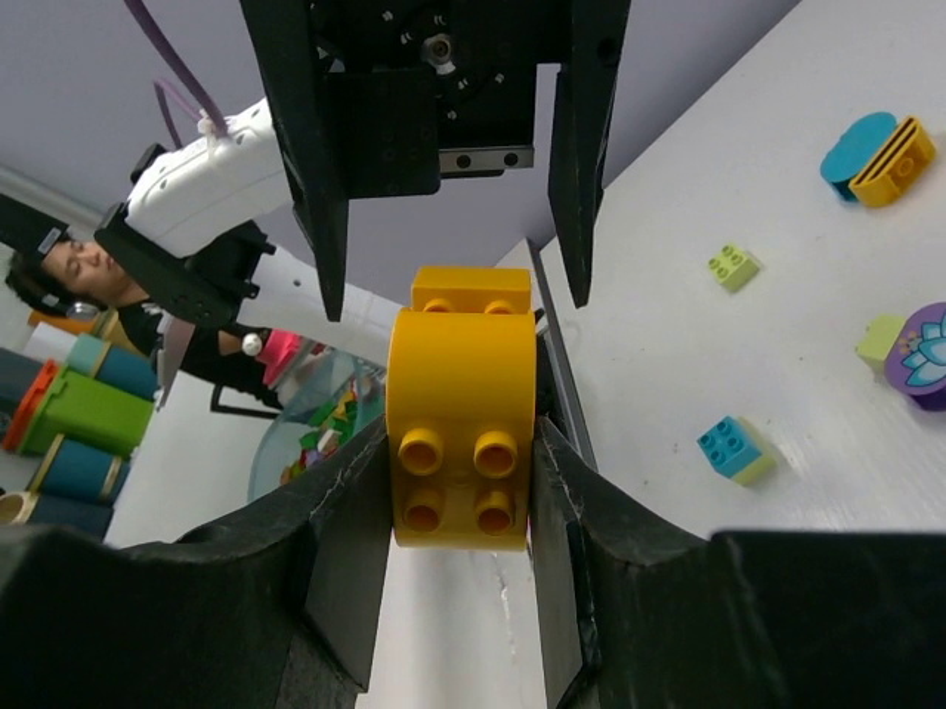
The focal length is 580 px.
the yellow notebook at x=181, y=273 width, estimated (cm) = Yellow notebook not visible
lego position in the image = x=460, y=414
